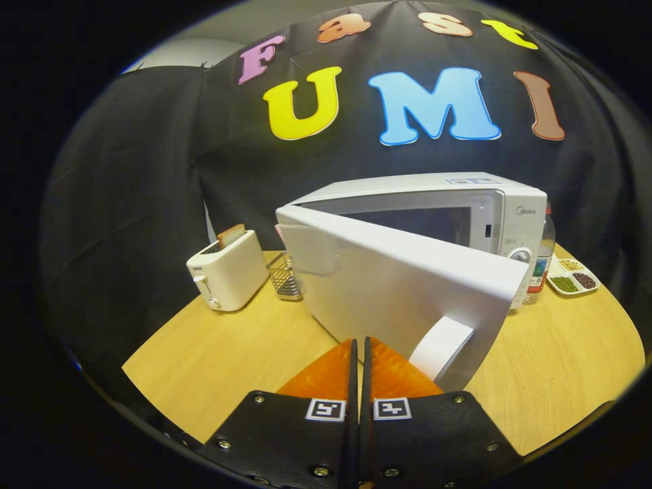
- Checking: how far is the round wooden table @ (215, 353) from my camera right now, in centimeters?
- 36.8 centimeters
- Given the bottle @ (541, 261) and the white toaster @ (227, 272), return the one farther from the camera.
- the white toaster
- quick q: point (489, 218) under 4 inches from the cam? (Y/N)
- N
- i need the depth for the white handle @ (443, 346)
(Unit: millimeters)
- 95 millimeters
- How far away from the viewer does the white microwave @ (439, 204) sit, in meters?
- 0.258 meters
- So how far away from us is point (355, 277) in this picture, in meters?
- 0.190 meters
